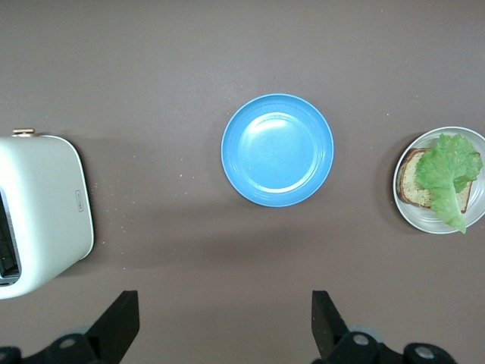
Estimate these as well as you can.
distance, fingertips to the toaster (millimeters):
372
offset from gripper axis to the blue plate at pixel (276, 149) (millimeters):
67 to the right; 94 up
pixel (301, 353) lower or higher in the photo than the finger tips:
lower
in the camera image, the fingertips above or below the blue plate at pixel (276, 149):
below
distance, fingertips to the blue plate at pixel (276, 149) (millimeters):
398
